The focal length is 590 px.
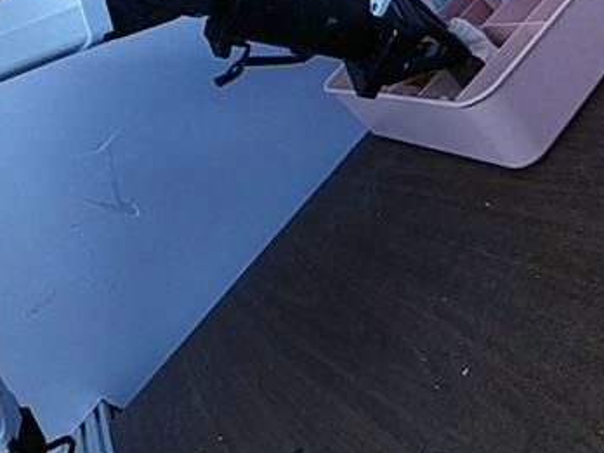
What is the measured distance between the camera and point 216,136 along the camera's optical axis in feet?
2.304

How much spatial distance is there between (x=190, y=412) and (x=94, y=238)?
9.56 inches

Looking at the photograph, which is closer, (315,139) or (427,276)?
(427,276)

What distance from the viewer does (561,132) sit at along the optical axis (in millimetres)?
434

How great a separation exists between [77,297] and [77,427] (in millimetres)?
182

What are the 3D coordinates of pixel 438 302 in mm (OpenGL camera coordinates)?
(98, -56, -418)

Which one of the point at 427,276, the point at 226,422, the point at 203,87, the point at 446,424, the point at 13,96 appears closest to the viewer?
the point at 446,424

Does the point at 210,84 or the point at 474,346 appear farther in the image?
the point at 210,84

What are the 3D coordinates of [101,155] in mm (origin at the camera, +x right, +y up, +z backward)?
(-233, 78, -655)

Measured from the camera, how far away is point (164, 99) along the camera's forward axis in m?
0.669

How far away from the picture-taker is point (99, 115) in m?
0.643

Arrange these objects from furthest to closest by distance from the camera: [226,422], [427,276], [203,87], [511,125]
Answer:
[203,87] > [226,422] > [427,276] > [511,125]

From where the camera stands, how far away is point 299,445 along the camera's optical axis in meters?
0.417

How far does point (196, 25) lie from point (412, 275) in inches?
15.84

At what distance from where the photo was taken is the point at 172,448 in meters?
0.530

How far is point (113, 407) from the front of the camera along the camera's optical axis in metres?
0.720

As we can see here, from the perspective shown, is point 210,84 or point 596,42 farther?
point 210,84

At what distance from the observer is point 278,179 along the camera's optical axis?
0.744 m

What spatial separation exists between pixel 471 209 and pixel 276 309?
21.7cm

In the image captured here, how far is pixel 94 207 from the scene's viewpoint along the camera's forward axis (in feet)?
2.177

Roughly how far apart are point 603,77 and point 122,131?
0.511 meters

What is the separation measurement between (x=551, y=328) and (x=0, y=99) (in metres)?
0.590

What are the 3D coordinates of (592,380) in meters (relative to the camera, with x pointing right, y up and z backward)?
(0.153, -0.087, -0.283)
